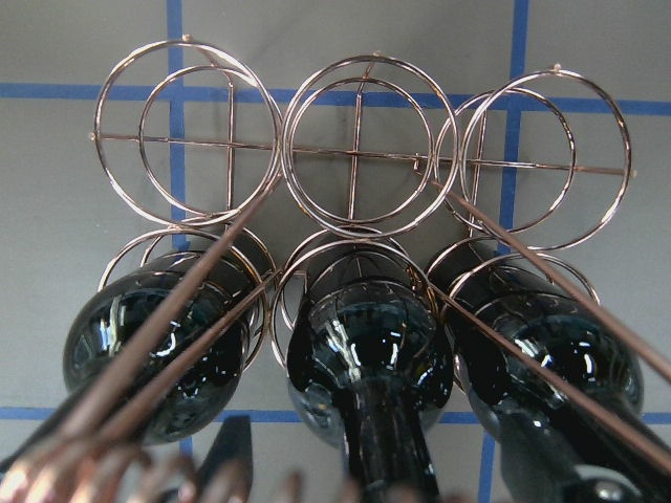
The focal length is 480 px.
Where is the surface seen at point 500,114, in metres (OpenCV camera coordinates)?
(0.111, -0.094, 0.340)

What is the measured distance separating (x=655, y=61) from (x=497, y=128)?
0.392ft

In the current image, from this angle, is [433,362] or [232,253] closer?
[433,362]

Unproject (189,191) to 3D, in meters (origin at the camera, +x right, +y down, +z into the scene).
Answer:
(-0.108, -0.041, 0.343)

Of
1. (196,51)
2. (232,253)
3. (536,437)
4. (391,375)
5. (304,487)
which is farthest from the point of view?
(304,487)

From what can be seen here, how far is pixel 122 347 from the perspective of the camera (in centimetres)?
17.7

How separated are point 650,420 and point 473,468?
146 mm

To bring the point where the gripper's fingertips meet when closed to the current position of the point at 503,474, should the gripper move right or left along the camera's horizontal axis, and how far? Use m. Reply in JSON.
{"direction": "right", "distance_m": 0.040}

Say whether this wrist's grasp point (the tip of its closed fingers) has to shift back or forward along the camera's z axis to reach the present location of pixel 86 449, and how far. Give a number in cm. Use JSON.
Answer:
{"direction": "back", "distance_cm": 3.3}

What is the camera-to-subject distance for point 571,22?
33.1cm

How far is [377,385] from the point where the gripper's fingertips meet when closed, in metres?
0.015

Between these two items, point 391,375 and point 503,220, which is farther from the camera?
point 503,220

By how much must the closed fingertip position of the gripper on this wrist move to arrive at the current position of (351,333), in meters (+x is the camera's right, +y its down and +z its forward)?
(-0.007, -0.028, 0.022)

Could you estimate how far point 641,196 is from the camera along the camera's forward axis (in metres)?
0.352

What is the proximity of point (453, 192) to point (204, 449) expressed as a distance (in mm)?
272

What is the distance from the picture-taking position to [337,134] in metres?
0.339

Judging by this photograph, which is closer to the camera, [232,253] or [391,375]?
[391,375]

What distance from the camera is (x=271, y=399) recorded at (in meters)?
0.371

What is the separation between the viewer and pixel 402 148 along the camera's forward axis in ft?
1.117

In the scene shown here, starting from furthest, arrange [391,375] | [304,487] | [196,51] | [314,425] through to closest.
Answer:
[304,487] > [196,51] > [314,425] > [391,375]

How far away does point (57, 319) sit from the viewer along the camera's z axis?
0.356 metres

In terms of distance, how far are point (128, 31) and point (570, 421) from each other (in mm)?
342

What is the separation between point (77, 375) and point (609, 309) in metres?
0.354

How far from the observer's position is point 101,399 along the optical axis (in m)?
0.147

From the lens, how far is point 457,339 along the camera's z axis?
24.6 centimetres

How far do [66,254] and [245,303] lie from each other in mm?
194

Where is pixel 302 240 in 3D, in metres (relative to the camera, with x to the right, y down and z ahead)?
(-0.028, -0.006, 0.350)
